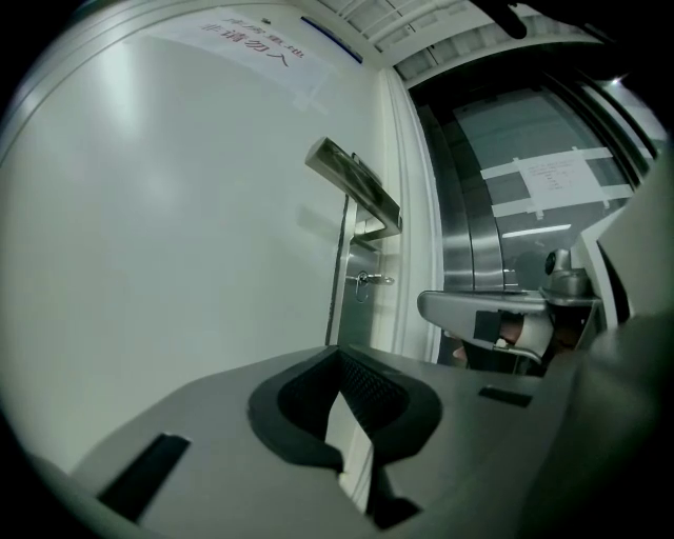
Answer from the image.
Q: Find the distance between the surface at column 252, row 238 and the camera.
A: 12.2 centimetres
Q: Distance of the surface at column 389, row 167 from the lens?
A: 27.2 centimetres
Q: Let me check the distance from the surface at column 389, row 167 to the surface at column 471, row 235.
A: 39.3 centimetres
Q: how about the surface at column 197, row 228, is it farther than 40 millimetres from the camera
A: yes
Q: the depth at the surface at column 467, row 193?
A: 47.7 centimetres
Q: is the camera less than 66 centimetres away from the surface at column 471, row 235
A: yes
